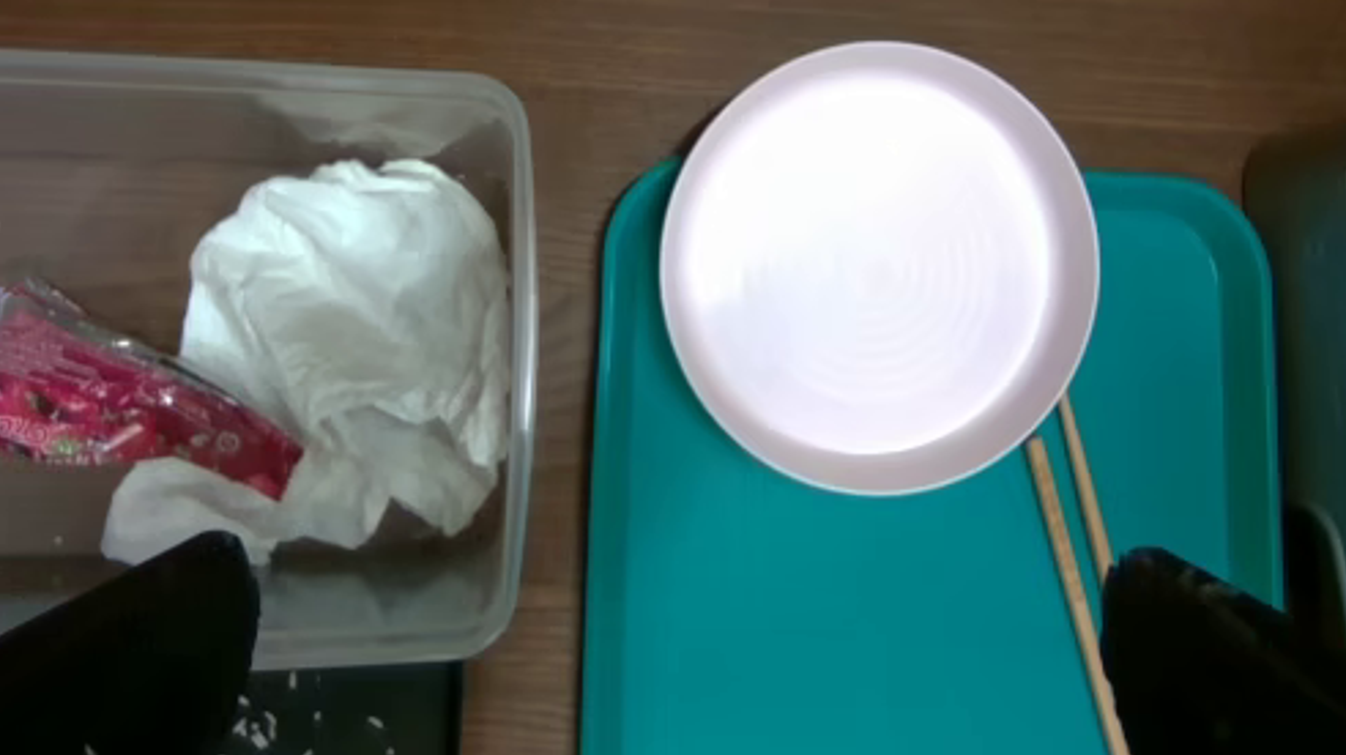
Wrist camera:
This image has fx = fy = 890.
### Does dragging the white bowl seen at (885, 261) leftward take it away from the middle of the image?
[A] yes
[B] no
B

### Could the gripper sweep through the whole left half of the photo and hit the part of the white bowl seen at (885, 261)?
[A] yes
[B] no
B

